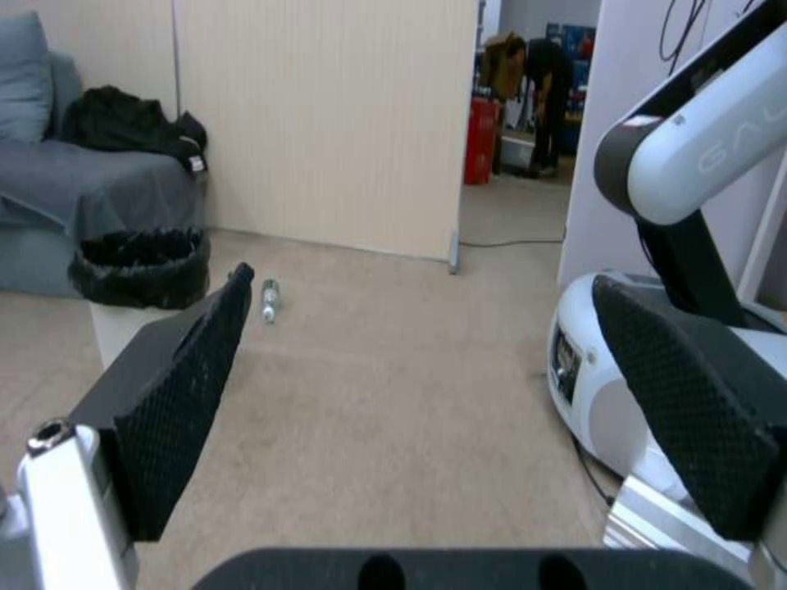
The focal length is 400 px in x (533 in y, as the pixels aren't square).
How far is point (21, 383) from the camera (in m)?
0.89
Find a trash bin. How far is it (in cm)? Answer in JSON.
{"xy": [123, 319], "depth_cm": 75.8}
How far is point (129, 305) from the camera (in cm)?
74.1
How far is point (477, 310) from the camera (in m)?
1.41
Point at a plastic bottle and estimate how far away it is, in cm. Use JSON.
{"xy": [269, 298], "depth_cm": 123.0}
